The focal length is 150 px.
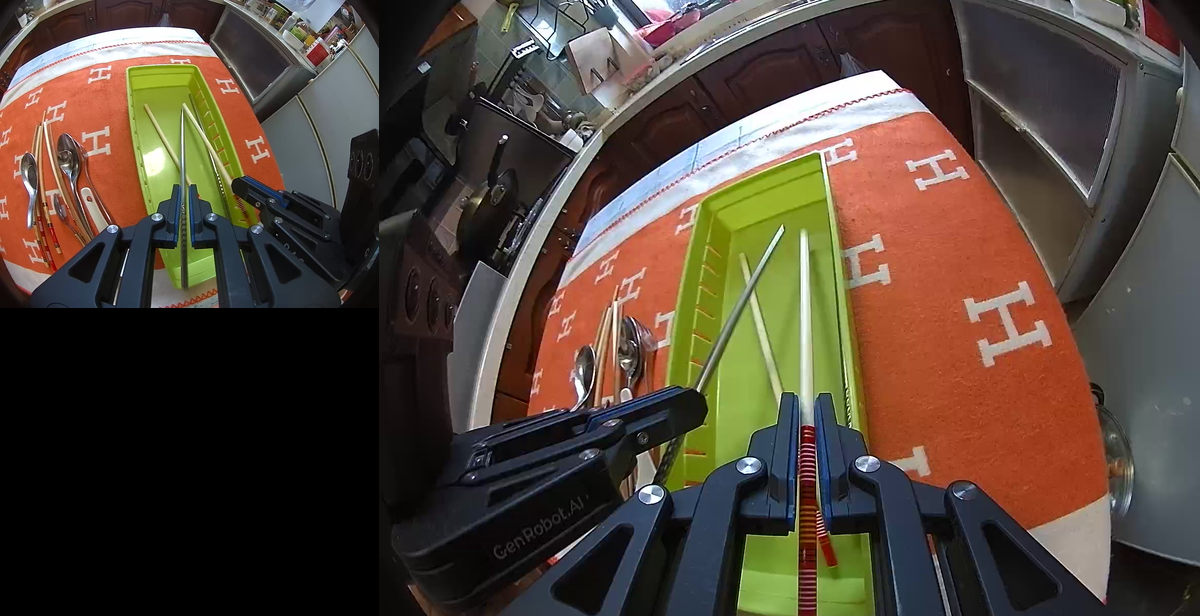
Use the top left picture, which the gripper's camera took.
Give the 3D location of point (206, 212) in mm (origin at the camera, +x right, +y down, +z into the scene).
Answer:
(13, 40, 84)

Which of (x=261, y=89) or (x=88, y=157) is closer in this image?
(x=88, y=157)

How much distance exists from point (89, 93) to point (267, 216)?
29.9 cm

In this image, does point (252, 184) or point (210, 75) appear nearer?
point (252, 184)

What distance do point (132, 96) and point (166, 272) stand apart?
0.886 ft

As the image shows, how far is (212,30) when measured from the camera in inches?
29.54

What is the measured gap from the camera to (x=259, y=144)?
9.94 inches

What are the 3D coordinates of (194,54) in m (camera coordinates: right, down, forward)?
(0.023, -0.235, 0.310)

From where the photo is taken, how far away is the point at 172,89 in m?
0.244

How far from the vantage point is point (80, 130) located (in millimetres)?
181

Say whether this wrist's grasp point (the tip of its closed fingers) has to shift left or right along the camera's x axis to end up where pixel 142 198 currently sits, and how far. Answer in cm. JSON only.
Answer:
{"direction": "left", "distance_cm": 5.5}

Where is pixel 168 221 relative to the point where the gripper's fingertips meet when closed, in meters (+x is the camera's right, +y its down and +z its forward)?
(-0.009, 0.007, -0.054)

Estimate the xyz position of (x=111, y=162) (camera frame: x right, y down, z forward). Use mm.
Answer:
(-100, 18, 179)

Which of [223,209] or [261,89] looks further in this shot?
[261,89]

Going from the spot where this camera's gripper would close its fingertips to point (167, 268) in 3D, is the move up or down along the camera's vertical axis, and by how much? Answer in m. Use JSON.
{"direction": "down", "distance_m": 0.087}

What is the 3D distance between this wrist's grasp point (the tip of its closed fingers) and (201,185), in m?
0.071

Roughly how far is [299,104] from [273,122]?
173mm

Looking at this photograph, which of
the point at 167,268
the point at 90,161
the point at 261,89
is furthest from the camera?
the point at 261,89

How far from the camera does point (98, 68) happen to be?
226 mm

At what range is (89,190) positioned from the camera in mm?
131

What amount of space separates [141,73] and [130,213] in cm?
20.5

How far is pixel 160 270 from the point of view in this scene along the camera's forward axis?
0.462 feet

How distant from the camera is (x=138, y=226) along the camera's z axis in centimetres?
6.9

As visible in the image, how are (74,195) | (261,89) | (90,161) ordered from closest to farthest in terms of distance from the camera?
(74,195), (90,161), (261,89)

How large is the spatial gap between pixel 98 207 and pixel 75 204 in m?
0.051

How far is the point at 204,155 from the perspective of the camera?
0.213 metres

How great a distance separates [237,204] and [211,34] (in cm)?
108.8
